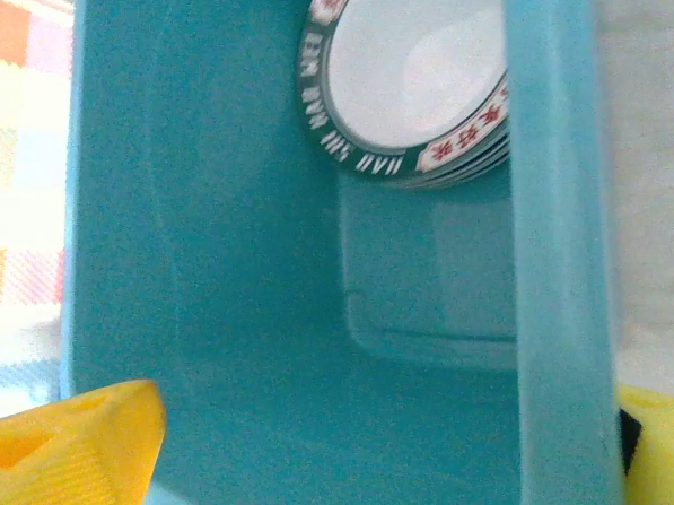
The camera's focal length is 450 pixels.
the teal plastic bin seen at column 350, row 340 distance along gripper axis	17.2 cm
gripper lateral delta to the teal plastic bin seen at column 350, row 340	left 0.6 cm
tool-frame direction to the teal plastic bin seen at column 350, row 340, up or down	down
